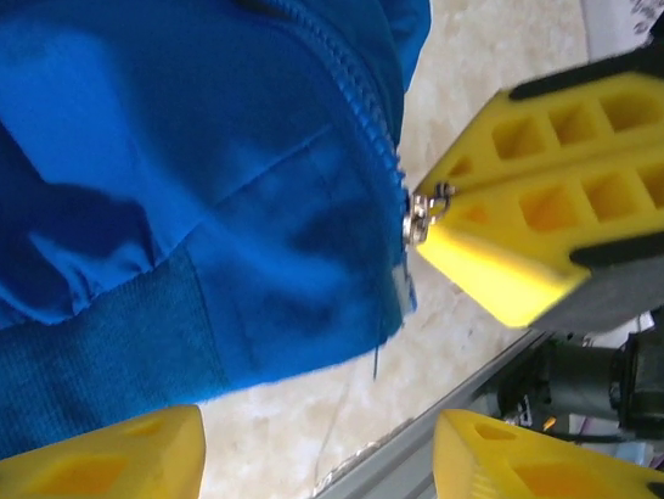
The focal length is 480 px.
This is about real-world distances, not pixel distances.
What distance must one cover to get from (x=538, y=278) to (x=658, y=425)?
339 mm

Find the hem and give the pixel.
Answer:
(56, 363)

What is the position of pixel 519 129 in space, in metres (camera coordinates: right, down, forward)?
(0.045, -0.029, 0.117)

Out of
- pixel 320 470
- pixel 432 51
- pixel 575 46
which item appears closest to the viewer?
pixel 320 470

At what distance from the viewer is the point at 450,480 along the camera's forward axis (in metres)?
0.085

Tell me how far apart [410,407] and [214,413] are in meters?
0.148

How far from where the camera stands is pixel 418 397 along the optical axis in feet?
1.065

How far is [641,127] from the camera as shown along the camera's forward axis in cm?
10.6

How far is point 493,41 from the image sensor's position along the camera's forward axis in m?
0.428

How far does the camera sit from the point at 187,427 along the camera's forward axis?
0.083 meters

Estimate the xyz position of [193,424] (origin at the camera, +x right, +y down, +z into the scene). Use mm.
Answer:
(-25, 32, 86)

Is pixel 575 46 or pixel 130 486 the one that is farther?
pixel 575 46

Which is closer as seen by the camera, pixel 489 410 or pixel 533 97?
pixel 533 97

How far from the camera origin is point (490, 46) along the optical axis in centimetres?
42.6

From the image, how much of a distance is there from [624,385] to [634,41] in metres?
0.458

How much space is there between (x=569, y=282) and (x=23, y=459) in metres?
0.102

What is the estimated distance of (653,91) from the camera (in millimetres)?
108

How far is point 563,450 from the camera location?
0.242ft
